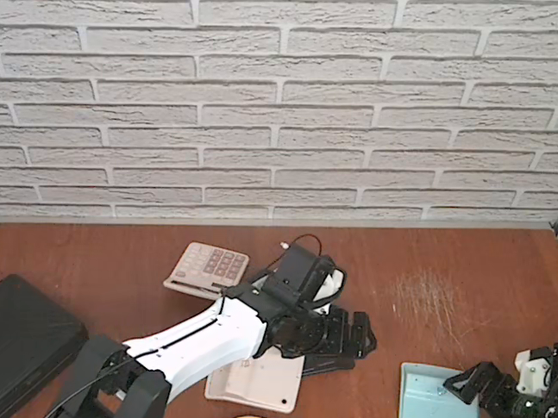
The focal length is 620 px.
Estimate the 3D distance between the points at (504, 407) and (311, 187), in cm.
55.0
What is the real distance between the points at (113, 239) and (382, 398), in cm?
59.4
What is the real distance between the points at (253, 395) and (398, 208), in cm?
52.1
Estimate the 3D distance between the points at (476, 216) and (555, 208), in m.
0.15
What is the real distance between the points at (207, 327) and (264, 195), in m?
0.62
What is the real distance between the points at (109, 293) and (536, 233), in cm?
84.1
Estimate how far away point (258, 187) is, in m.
1.20
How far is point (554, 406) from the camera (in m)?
0.72
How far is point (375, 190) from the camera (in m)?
1.21
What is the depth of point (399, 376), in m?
1.00
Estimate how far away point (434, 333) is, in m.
1.07
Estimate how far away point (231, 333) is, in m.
0.67
